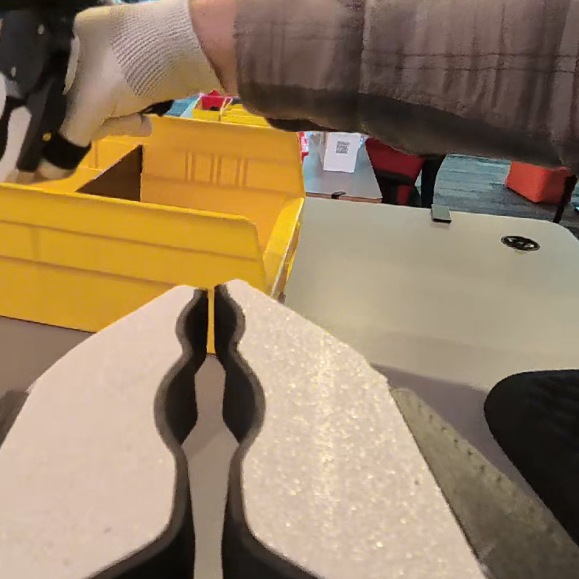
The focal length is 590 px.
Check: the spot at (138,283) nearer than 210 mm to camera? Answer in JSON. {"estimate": false}
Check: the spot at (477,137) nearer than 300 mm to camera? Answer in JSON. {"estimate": false}
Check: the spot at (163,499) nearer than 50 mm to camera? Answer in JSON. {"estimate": false}
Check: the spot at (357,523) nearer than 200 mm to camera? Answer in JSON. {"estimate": true}
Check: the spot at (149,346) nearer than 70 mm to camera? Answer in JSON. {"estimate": false}
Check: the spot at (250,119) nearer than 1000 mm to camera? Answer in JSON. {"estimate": false}
